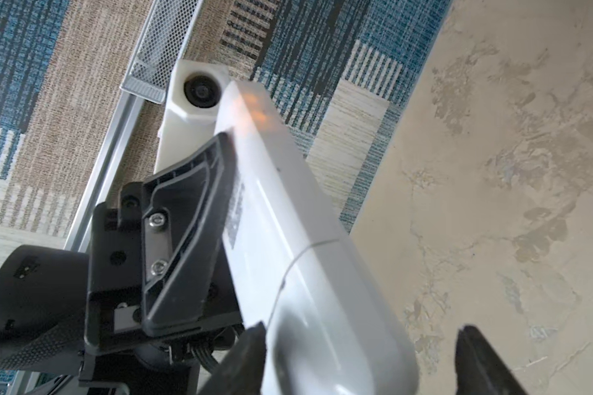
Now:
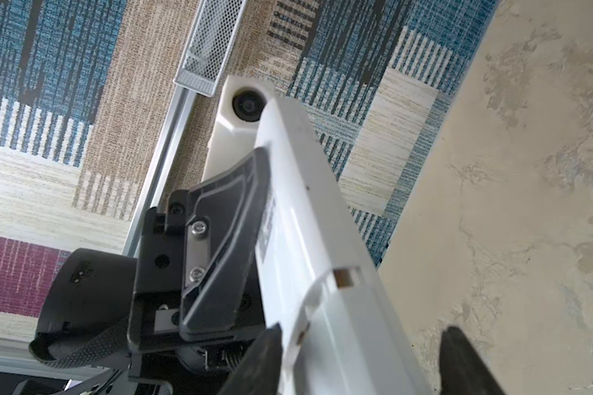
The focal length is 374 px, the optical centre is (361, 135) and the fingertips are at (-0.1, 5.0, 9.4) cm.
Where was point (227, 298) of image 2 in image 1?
[195, 288]
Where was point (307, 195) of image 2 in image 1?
[278, 177]
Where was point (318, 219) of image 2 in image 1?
[292, 199]
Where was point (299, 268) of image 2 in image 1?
[275, 248]
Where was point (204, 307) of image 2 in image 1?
[170, 300]
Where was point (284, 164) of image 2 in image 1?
[251, 147]
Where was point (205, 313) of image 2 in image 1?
[171, 305]
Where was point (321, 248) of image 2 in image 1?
[298, 227]
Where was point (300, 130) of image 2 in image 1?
[265, 112]
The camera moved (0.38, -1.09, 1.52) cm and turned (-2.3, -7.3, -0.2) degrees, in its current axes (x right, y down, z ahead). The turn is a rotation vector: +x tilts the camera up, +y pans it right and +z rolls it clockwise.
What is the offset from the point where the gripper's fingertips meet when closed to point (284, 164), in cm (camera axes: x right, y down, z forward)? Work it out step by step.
Same point in image 1: (251, 147)
Lens distortion: small
Without the rotation = (251, 147) rotated by (2.3, 7.3, 0.2) degrees = (301, 132)
Disparity in y = 132 − 164 = -32 px
Pixels from centre = 132 − 135 = -3 px
Depth = (focal length × move down − pixels from centre × move ahead) / disparity = (374 × (-1.09) − (-3) × 1.52) / (-32) = (-407.66 − (-4.56)) / (-32) = -403.1 / (-32) = 12.6 cm
Right of the camera = (x − centre x) × depth / focal length = (284 − 361) × 12.6 / 374 = -2.6 cm
Down from the camera = (y − centre y) × depth / focal length = (164 − 135) × 12.6 / 374 = 1.0 cm
From the fingertips = (right, down, depth) − fingertips = (-2.6, 1.0, 12.6) − (-0.1, 5.0, 9.4) = (-2.5, -4.0, 3.2) cm
Between the fingers? no
